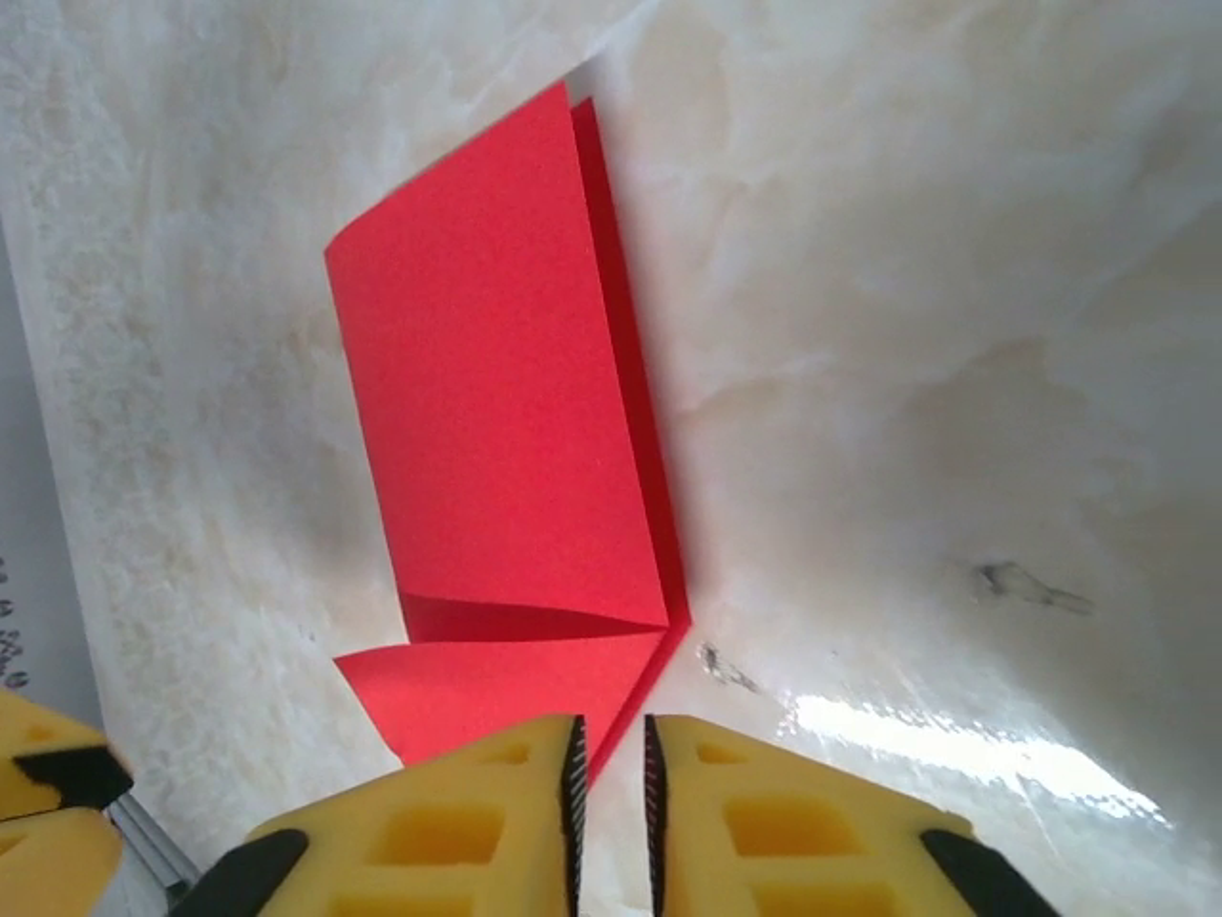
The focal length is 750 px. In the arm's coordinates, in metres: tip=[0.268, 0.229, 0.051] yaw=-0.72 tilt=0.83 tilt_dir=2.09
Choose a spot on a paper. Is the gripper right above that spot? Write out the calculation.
Paper: pixel (505, 421)
Where the gripper would land: (797, 647)
Gap right in the image ≈ -0.066 m
Gap up in the image ≈ 0.031 m
Image right, in the arm's axes = (cos(yaw), sin(yaw)) = (cos(-0.72), sin(-0.72)) = (0.752, -0.659)
Image up, in the arm's axes = (-sin(yaw), cos(yaw)) = (0.659, 0.752)
Move = gap right · image right + gap up · image up = -0.066 · (0.752, -0.659) + 0.031 · (0.659, 0.752) = (-0.029, 0.067) m
Target = tip + move = (0.268, 0.229) + (-0.029, 0.067) = (0.239, 0.296) m
Distance to move = √((-0.029)² + 0.067²) = 0.073 m
Lined up (within 0.02 m)? 0.073 ≥ 0.02, so no
